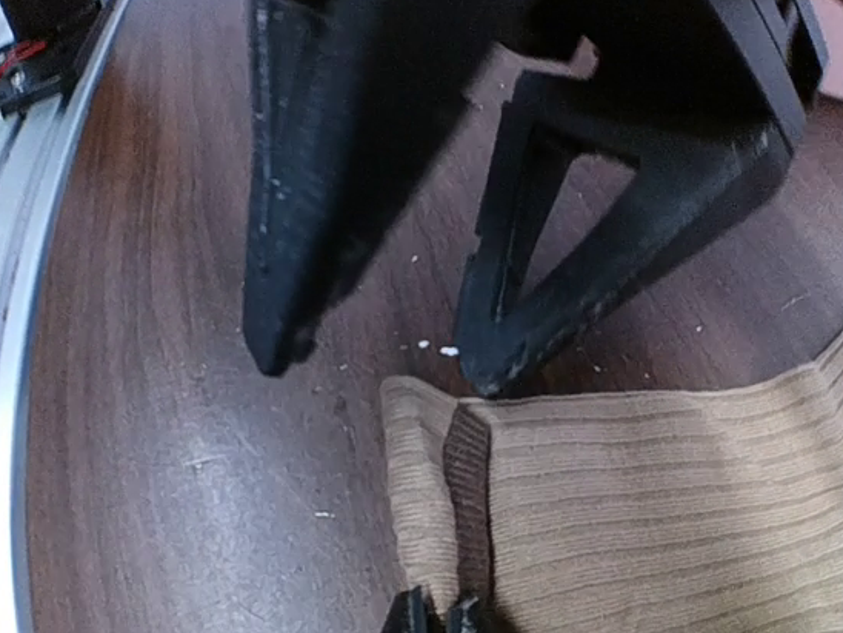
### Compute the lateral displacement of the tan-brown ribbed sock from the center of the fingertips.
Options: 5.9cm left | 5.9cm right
5.9cm right

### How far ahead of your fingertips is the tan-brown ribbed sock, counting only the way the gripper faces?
1.3cm

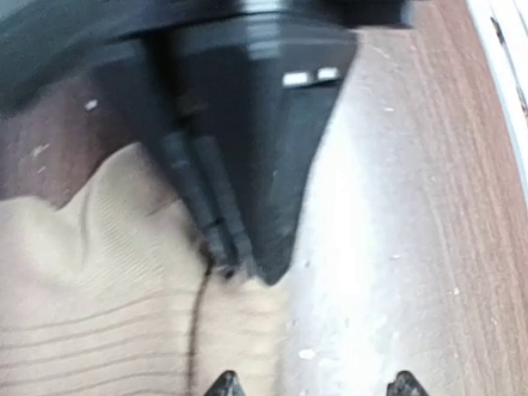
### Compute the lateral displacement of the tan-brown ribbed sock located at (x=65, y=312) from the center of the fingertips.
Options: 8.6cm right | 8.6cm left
8.6cm left

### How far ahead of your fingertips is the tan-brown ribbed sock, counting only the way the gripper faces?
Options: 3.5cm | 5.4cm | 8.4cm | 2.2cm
2.2cm

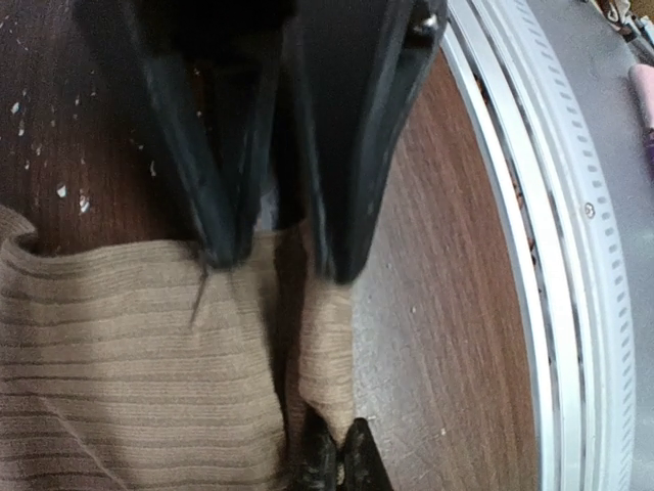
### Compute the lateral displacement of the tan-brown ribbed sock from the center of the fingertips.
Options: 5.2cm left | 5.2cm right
5.2cm left

